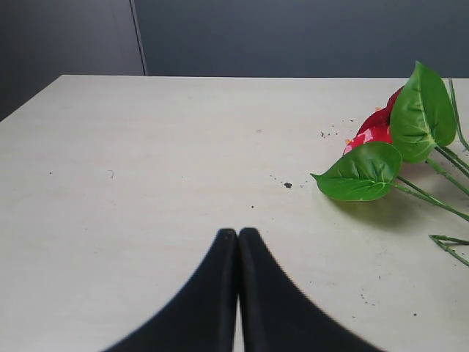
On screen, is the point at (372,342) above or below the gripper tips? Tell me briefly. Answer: The point at (372,342) appears below the gripper tips in the photo.
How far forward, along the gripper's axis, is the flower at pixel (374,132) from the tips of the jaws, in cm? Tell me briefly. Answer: Around 26.5 centimeters forward.
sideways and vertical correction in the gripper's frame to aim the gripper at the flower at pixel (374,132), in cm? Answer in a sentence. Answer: It's 14.6 centimeters right and 3.5 centimeters down in the gripper's frame.
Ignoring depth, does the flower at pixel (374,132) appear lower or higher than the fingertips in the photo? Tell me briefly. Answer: In the photo, the flower at pixel (374,132) appears higher than the fingertips.
